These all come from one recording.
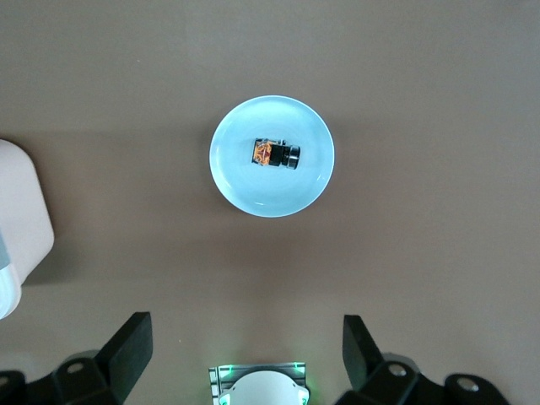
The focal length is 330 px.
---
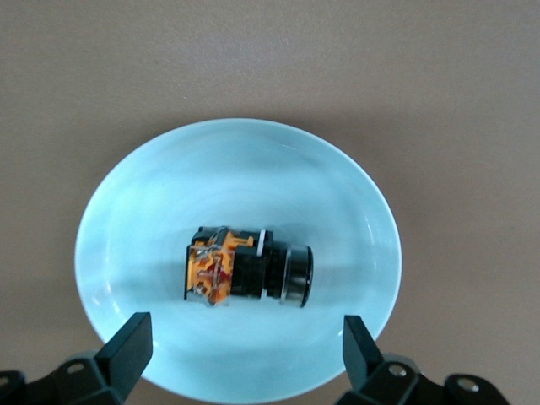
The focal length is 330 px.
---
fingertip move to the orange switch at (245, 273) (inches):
left by 0.1, then up by 0.8, then forward by 0.5
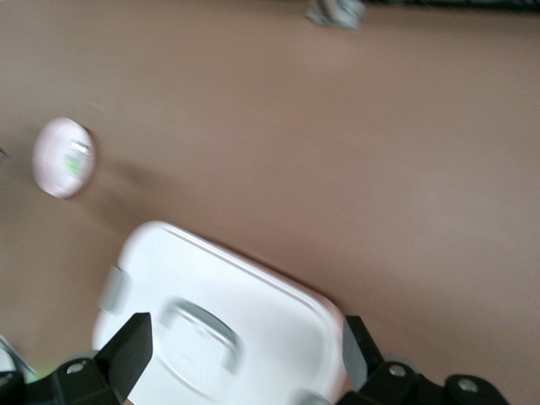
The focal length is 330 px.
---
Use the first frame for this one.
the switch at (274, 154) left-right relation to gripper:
right
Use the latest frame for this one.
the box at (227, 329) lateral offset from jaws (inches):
left by 1.6
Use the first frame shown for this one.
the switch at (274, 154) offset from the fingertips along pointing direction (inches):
12.6
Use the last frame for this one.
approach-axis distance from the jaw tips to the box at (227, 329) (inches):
8.4
